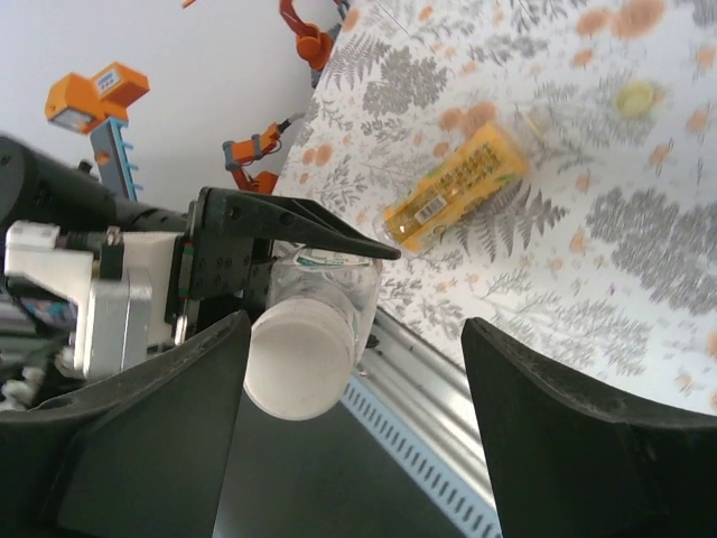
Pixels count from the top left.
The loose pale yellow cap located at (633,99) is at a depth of 398 mm.
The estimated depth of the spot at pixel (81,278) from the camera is 177 mm.
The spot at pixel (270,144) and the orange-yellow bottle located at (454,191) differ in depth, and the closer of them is the orange-yellow bottle located at (454,191).
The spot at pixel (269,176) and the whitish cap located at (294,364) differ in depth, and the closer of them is the whitish cap located at (294,364).
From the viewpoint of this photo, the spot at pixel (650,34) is 399 mm away.
